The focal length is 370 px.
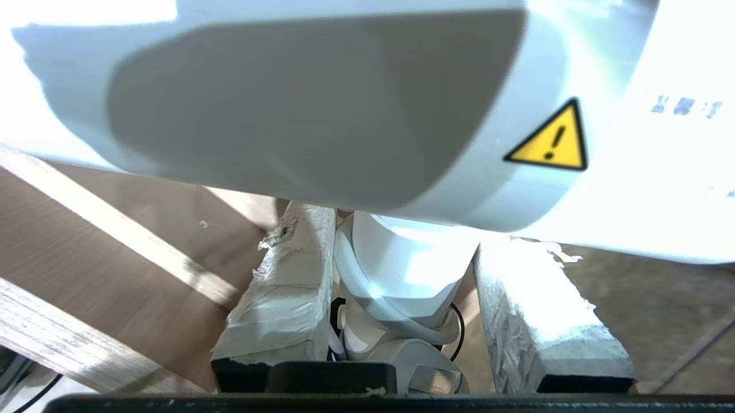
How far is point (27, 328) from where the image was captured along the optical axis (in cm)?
16.6

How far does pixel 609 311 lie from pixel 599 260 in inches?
2.08

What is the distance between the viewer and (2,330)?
0.529ft

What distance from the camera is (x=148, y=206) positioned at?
0.864ft

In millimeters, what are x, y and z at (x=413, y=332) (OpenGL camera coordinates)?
(15, -42, -121)

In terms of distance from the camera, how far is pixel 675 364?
240 mm

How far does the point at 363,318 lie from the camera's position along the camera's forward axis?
0.404 ft

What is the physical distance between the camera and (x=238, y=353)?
74 mm

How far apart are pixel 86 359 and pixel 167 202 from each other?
13.5cm

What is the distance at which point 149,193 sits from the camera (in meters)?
0.275

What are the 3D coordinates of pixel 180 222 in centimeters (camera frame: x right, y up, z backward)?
(-14.1, -1.2, -27.6)

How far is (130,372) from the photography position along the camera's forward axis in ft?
0.595

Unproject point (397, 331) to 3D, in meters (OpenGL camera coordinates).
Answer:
(0.010, -0.042, -0.121)

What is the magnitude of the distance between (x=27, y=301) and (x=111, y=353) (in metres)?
0.044

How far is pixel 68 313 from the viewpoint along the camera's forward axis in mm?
176
